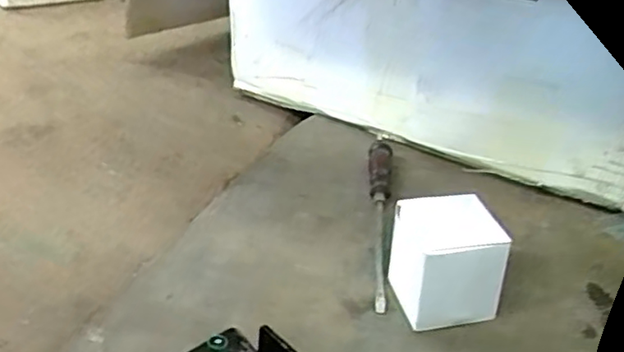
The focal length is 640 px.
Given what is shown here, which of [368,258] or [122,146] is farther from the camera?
[122,146]

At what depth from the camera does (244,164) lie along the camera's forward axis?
2.419 feet

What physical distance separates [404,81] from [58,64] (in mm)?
631

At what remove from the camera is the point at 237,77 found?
3.053 ft

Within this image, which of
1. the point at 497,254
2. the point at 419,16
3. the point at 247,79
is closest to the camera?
the point at 497,254

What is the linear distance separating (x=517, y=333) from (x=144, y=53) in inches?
31.69

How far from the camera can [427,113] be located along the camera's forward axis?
0.731 metres

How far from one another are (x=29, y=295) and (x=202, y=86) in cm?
49.8

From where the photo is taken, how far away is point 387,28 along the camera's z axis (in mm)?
728

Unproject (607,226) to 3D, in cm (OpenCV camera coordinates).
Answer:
(27.8, 4.8, 60.4)

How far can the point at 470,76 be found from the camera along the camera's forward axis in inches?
27.37

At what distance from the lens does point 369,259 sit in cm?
57.1

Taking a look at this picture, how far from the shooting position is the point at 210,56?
3.584 feet

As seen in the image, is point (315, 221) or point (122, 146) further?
point (122, 146)

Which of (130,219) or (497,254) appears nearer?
(497,254)

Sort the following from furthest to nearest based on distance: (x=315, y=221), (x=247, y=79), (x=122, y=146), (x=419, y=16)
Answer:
1. (x=247, y=79)
2. (x=122, y=146)
3. (x=419, y=16)
4. (x=315, y=221)

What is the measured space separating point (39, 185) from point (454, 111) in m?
0.475

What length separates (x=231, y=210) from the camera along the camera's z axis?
24.88 inches

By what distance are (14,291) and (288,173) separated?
291 mm

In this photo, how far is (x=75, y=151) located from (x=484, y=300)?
1.765 ft

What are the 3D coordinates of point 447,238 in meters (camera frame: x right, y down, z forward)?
(0.099, 0.046, 0.467)

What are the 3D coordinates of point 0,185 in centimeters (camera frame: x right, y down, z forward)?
(-34.9, 1.1, 71.8)

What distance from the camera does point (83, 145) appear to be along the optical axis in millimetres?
803
